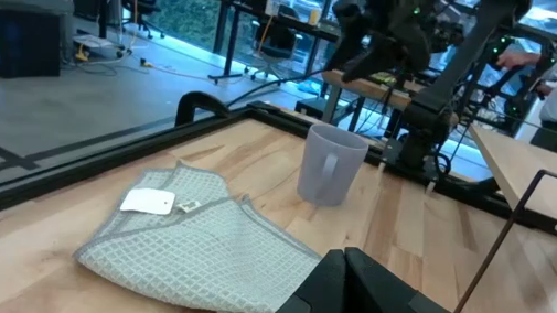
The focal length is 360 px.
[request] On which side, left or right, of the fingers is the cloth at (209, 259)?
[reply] Left!
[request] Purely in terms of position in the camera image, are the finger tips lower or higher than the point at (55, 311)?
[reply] In the camera image, the finger tips appear higher than the point at (55, 311).
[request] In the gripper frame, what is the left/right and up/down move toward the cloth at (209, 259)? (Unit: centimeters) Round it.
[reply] The gripper should go 10 cm left and 10 cm down.
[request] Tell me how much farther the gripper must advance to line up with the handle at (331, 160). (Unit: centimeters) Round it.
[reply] 37 cm forward.
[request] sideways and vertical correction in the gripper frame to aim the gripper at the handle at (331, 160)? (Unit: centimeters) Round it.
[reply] Move 2 cm right and 6 cm down.
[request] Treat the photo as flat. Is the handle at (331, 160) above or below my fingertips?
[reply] The handle at (331, 160) appears above the fingertips in the photo.
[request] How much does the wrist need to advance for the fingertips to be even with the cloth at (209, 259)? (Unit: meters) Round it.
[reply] Around 0.18 m to go.
